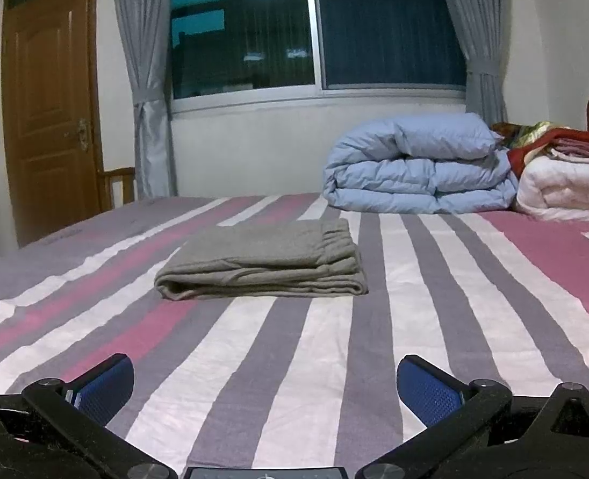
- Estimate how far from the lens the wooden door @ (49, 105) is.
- 1.94 m
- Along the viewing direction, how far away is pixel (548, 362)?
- 0.31 m
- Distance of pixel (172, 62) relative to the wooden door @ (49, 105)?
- 0.79 m
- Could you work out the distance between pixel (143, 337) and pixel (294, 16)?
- 1.90 m
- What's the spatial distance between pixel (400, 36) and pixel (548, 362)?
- 1.90 m
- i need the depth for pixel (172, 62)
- 1.95 m
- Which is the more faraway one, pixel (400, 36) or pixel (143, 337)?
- Pixel (400, 36)
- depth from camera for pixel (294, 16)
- 1.83 m
